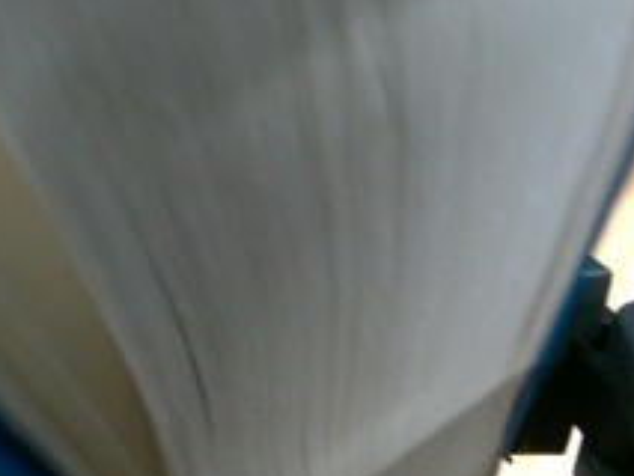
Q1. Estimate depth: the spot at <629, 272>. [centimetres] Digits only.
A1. 26.1

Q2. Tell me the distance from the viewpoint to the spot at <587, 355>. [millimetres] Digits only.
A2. 79

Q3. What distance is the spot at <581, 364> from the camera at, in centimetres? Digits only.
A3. 8.0

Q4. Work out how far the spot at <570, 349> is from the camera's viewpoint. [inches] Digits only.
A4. 3.2

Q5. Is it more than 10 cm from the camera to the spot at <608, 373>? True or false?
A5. false

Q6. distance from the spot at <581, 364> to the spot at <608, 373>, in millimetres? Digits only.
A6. 4

